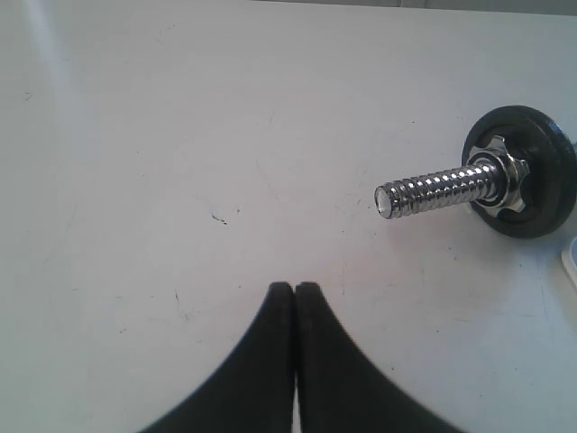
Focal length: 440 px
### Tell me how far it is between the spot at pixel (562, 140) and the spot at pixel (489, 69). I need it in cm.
Somewhere around 28.8 centimeters.

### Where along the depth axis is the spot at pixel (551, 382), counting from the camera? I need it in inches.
Roughly 9.8 inches.

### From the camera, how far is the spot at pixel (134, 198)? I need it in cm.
About 33.6 centimeters from the camera.

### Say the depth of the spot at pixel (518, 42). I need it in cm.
The camera is 59.1 centimeters from the spot at pixel (518, 42).

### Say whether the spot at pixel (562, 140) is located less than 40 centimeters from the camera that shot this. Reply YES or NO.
YES.

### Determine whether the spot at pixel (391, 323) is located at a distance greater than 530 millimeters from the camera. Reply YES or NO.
NO.

